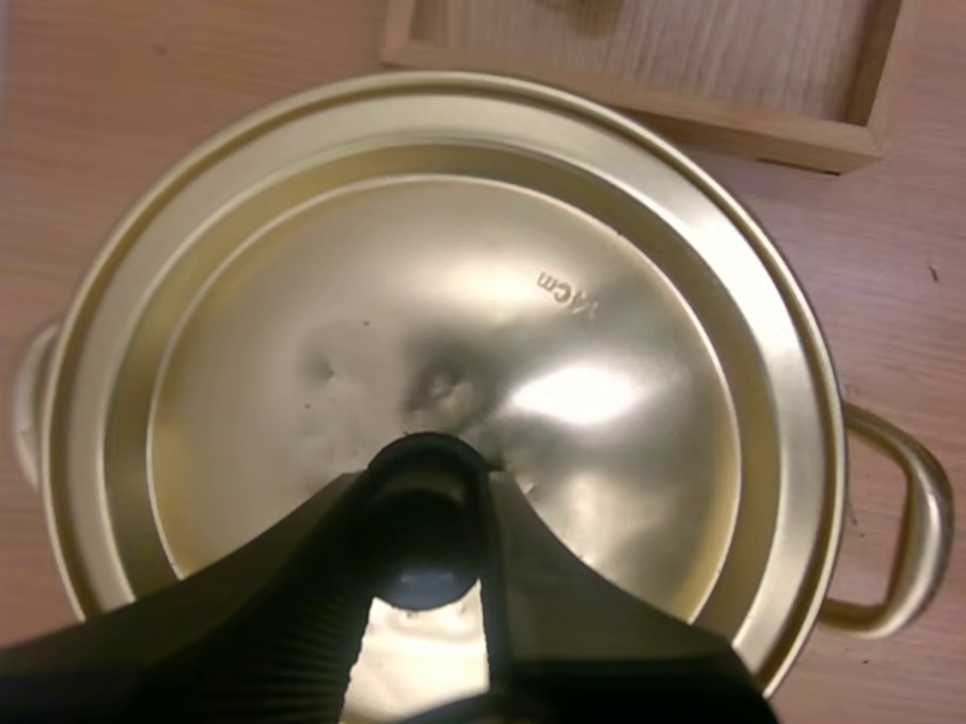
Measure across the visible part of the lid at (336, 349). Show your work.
True size ≈ 17.0 cm
Endpoints: (66, 319), (834, 405)
Size in the image = √((834 − 66)² + (405 − 319)²) = 773 px
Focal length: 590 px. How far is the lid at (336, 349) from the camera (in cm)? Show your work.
Distance from the camera = focal length × true size ÷ size in the image = 590 × 17.0 ÷ 773 = 13.0 cm
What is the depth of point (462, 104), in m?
0.122
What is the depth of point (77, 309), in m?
0.126
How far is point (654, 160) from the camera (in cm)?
12.6
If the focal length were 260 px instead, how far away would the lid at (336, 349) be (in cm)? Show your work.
Distance from the camera = focal length × true size ÷ size in the image = 260 × 17.0 ÷ 773 = 5.7 cm
